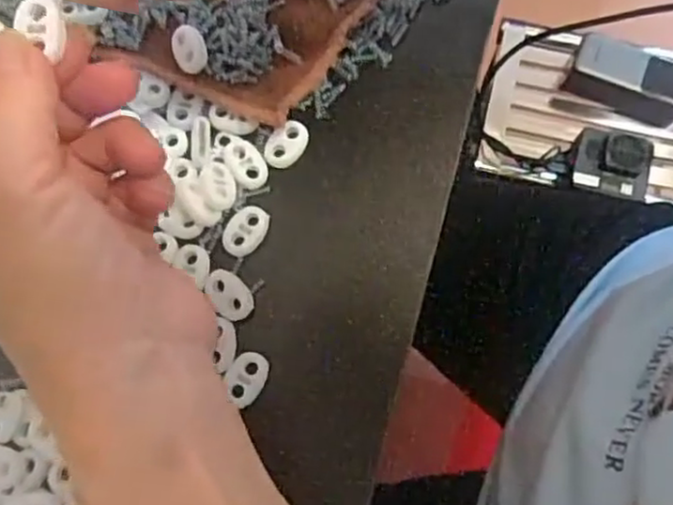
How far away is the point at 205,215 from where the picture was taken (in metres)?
0.277

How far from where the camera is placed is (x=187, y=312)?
0.206 m

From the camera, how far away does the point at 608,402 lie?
32.1 cm

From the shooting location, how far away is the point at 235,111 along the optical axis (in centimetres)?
29.2

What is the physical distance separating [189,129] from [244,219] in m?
0.050

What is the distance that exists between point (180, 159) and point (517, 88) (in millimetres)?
587

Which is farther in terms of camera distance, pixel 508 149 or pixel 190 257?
pixel 508 149

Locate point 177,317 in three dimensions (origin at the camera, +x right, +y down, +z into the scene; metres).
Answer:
(-0.047, 0.019, 0.200)

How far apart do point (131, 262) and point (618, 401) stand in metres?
0.237

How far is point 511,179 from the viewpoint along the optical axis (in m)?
0.754

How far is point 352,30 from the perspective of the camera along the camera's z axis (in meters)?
0.305

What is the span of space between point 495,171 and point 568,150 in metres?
0.083

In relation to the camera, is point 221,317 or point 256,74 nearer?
point 221,317

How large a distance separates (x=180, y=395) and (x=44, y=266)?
0.163 feet

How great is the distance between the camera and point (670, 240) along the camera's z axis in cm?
42.0

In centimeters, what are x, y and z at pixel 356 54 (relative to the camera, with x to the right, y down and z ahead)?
(0.9, -8.9, 30.6)

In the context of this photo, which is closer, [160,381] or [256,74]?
[160,381]

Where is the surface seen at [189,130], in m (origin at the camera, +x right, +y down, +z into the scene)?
(-0.065, -0.054, 0.296)

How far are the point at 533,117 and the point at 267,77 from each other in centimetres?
54.3

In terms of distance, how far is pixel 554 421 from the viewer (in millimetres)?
342

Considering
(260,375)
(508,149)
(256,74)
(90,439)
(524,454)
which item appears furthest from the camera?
(508,149)

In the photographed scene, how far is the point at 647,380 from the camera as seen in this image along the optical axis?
316mm

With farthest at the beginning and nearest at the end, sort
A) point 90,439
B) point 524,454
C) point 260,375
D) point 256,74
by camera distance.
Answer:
point 524,454, point 256,74, point 260,375, point 90,439
